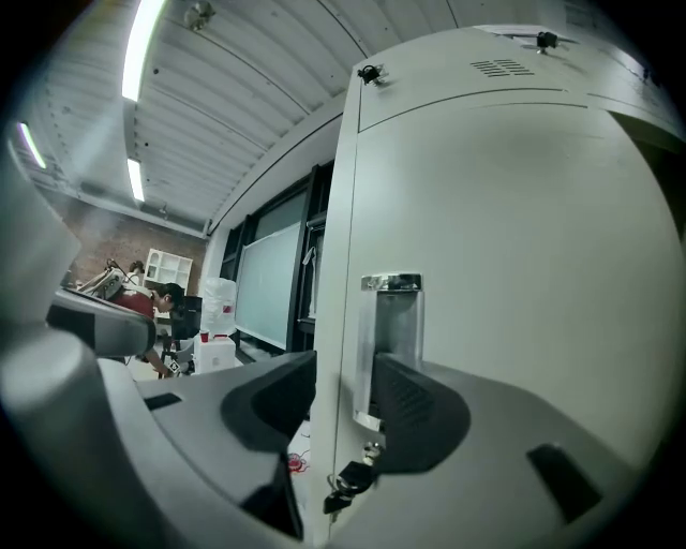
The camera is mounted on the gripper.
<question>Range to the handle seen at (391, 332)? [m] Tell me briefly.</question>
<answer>The camera is 0.10 m from the handle seen at (391, 332).</answer>
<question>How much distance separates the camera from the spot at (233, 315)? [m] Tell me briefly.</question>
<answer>About 1.15 m from the camera.</answer>
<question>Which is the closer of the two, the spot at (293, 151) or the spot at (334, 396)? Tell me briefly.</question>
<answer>The spot at (334, 396) is nearer the lens.</answer>
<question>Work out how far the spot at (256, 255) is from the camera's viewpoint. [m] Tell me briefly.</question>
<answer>Looks like 2.04 m.</answer>
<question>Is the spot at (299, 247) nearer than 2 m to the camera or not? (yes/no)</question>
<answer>Yes</answer>
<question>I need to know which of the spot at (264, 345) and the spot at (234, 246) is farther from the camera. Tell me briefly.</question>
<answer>It's the spot at (234, 246).</answer>
